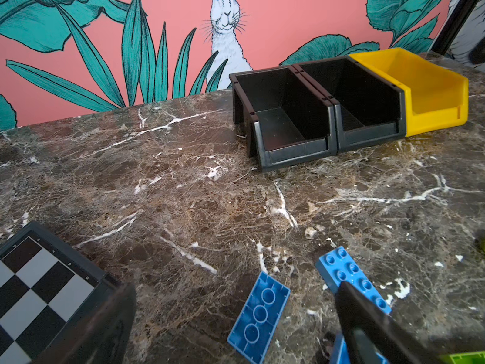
(1) For the blue lego at (x=254, y=328) to end up at the blue brick at (x=337, y=267), does it shift right or left?
Solution: right
(2) Say right or left: where are the gripper jaws relative to the black plastic bin at (x=284, y=114) in the photo?
Solution: left
(3) The blue lego at (x=254, y=328) doesn't move. Which direction in the frame, up or down, does the blue brick at (x=337, y=267) have to travel to reach it?
Solution: down
(4) Taking the blue brick at (x=337, y=267) as the reference, is the black plastic bin at (x=284, y=114) farther or closer from the camera's point of view?
Solution: farther
(5) On the screen, to get to the black plastic bin at (x=284, y=114), which vertical direction does the blue lego at (x=254, y=328) need to take?
Solution: up
